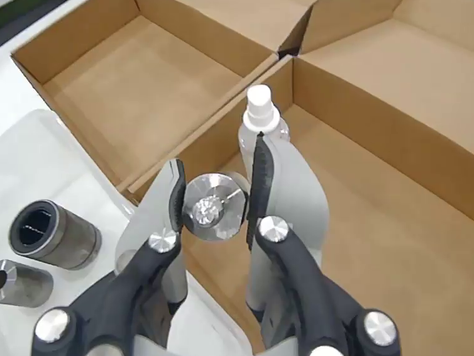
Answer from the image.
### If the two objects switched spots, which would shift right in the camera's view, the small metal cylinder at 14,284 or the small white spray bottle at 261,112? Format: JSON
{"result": "the small metal cylinder"}

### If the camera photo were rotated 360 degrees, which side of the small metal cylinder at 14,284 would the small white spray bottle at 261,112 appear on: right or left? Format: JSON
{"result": "right"}

